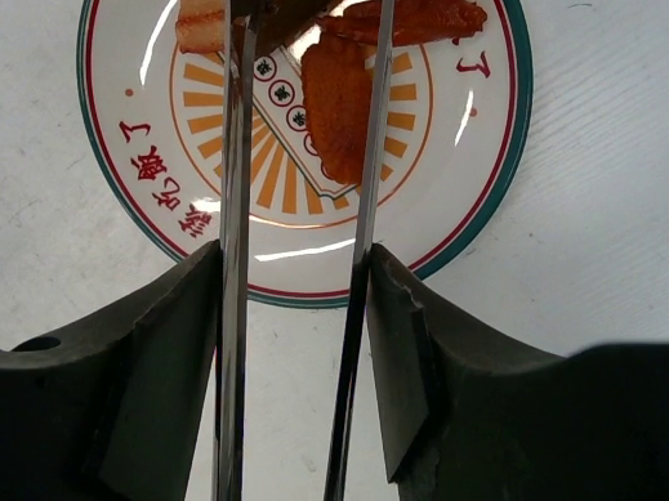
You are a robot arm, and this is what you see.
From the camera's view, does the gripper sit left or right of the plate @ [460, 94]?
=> Left
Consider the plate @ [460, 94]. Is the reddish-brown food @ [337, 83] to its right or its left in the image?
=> Left
